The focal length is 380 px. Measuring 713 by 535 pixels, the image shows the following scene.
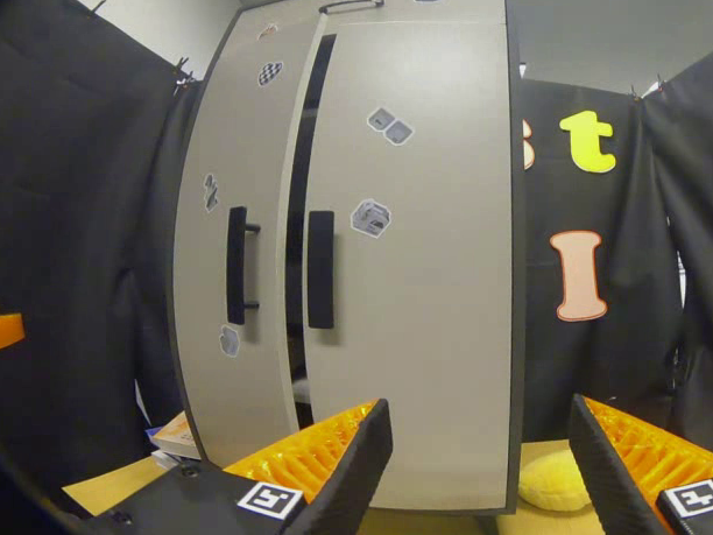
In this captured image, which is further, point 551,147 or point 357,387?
point 551,147

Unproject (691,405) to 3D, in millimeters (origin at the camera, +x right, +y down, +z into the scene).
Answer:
(908, 495, 676)

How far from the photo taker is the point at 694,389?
680 millimetres

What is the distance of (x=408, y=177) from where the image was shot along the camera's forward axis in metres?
0.456

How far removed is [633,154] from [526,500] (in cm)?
127.1

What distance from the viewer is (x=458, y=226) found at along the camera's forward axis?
433 mm

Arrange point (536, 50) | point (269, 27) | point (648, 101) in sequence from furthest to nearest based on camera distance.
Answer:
point (536, 50), point (648, 101), point (269, 27)

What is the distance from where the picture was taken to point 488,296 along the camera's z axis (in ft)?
1.378

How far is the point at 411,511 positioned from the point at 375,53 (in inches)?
30.66

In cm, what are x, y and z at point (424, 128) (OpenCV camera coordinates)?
(8.0, -20.5, 45.1)

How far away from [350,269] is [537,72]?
1350mm

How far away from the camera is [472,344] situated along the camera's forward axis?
426 mm

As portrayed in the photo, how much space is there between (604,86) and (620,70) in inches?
4.45

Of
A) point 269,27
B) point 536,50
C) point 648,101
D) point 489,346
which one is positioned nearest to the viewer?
point 489,346

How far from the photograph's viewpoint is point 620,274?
938mm

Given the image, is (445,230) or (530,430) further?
(530,430)

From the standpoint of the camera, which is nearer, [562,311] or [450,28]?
[450,28]

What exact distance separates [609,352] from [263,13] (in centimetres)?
138.1

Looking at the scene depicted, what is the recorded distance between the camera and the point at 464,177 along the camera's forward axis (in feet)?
1.416

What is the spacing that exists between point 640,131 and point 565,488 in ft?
4.355

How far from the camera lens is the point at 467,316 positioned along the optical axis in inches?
16.87

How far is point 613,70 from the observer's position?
0.999 meters

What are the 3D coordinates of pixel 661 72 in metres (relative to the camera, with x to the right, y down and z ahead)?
(1.067, -0.855, 0.855)
